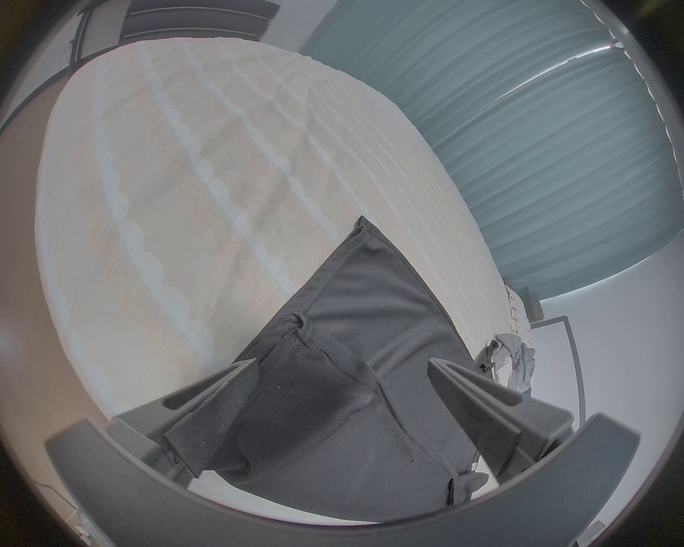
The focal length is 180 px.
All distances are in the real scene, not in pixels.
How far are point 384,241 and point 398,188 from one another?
17.6 cm

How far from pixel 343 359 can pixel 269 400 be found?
0.068 m

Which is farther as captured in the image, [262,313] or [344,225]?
[344,225]

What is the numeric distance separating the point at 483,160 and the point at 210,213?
5.421 ft

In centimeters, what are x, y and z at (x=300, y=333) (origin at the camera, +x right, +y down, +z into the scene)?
(-3.1, 4.6, 13.5)

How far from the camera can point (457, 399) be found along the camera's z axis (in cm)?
6.1

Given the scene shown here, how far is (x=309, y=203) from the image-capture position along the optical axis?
0.188m

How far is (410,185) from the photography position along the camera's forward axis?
0.392 m

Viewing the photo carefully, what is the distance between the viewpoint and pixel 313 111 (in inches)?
10.07

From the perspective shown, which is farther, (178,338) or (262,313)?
(262,313)

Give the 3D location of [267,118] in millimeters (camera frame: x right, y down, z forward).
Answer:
(-97, -204, 186)

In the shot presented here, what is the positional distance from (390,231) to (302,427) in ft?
0.848

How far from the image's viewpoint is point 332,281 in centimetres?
17.1

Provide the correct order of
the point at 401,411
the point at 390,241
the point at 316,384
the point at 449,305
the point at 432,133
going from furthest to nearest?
the point at 432,133
the point at 449,305
the point at 390,241
the point at 401,411
the point at 316,384

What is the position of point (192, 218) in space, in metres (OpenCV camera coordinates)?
(-0.112, -0.041, 0.112)

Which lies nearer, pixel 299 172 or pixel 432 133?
pixel 299 172

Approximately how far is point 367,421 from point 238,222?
8.05 inches

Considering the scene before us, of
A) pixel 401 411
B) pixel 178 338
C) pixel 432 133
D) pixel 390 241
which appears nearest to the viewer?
pixel 178 338

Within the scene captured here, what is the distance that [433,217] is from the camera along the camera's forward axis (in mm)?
420

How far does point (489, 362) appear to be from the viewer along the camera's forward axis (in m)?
0.356

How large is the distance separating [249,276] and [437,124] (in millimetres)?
1658

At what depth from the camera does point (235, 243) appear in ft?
0.424

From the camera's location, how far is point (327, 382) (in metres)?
0.132
